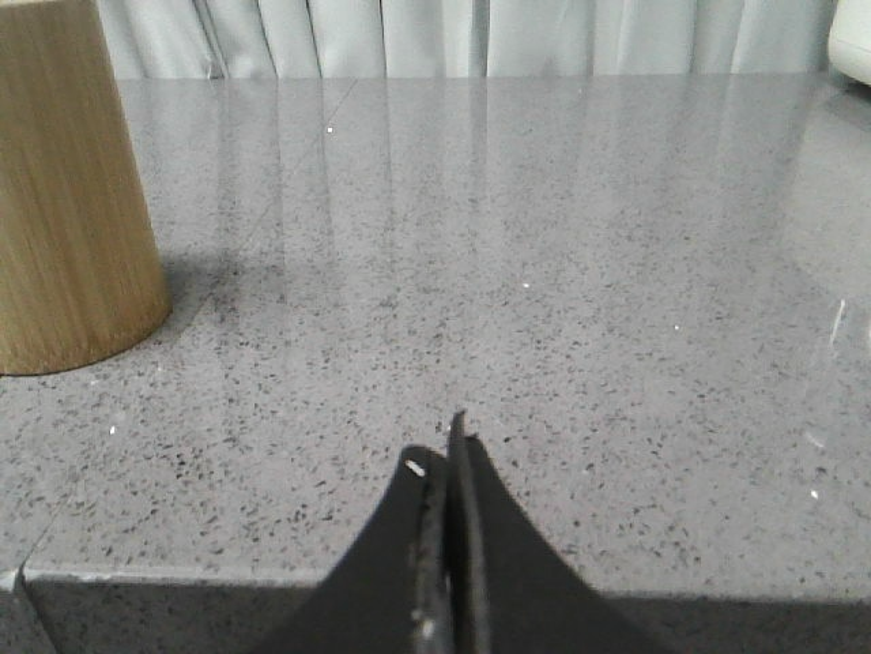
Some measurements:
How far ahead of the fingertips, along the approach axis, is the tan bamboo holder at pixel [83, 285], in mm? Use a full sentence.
Ignoring sideways offset, the tan bamboo holder at pixel [83, 285] is ahead of the fingertips along the tool axis by 140 millimetres.
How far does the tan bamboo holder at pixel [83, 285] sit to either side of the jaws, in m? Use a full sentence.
In the left-right direction, the tan bamboo holder at pixel [83, 285] is displaced from the claw by 0.133 metres to the left.
